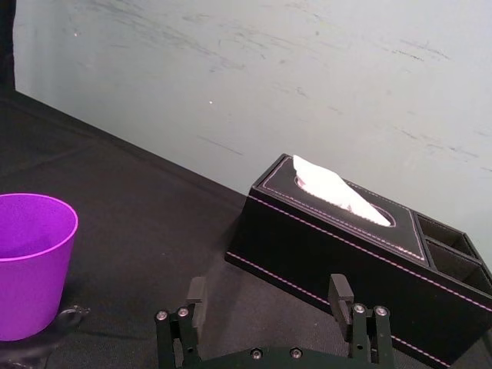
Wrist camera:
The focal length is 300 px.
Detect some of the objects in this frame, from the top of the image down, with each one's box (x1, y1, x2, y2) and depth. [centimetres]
1. black leather tissue box: [226, 155, 492, 368], 25.7 cm
2. white tissue: [293, 155, 391, 227], 31.5 cm
3. purple plastic cup: [0, 194, 78, 341], 21.5 cm

